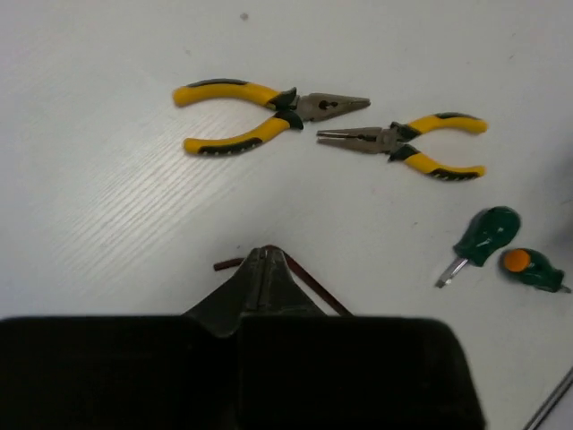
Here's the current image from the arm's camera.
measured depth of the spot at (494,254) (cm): 34.8
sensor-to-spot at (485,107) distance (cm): 34.1
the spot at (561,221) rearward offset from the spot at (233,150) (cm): 9.3
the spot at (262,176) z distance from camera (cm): 29.1
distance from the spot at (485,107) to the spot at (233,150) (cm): 25.4
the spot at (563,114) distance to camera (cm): 36.5
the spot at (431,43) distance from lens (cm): 32.6
